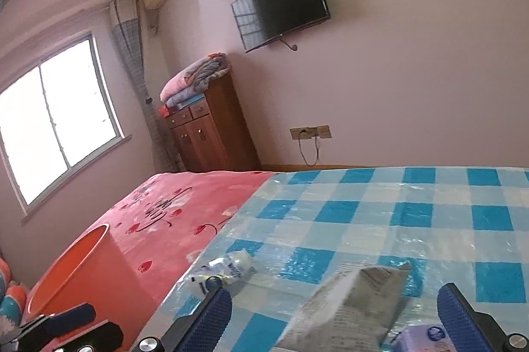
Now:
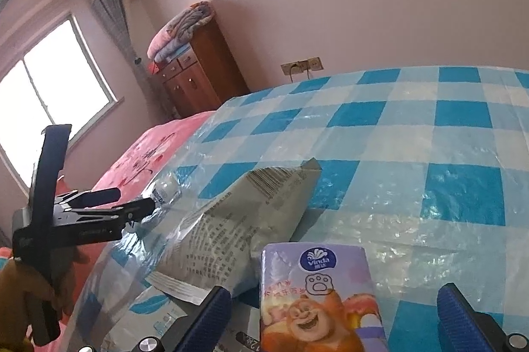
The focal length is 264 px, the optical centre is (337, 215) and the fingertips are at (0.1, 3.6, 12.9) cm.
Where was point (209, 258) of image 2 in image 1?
[360, 338]
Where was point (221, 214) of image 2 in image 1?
[351, 304]
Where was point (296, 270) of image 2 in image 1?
[427, 341]
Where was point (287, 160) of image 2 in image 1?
[366, 254]
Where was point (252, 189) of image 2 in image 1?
[366, 284]
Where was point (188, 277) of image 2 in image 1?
out of view
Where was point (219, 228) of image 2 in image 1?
[354, 315]
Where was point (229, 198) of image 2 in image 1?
[355, 292]
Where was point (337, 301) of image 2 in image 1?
out of view
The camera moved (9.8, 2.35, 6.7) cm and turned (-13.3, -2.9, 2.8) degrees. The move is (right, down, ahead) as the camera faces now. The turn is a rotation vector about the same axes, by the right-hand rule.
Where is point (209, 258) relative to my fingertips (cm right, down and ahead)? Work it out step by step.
Match in image 1: (360, 338)
Lens distortion: too large to triangulate
Depth: about 12.9 cm
Right of the camera: about -6.9 cm
Down from the camera: about 2.3 cm
From the fingertips = (right, down, depth) - fingertips = (-6.9, 2.3, 12.9) - (0.1, 3.6, 12.9) = (-7.0, -1.3, 0.0) cm
Between the fingers? no
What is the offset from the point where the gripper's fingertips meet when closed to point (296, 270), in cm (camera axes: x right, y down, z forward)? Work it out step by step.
Match in image 1: (427, 341)
Lens distortion: too large to triangulate
Depth: about 11.7 cm
Right of the camera = (x - centre x) * depth / focal length = (296 - 337) * 11.7 / 264 = -1.8 cm
Down from the camera = (y - centre y) * depth / focal length = (270 - 215) * 11.7 / 264 = 2.4 cm
From the fingertips = (right, down, depth) - fingertips = (-1.8, 2.4, 11.7) - (0.1, 3.6, 12.9) = (-1.9, -1.2, -1.2) cm
Between the fingers? maybe
